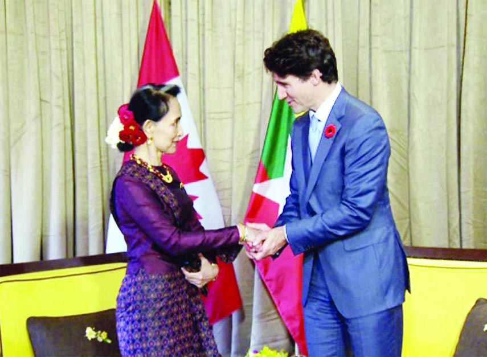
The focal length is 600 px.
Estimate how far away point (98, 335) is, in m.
2.721
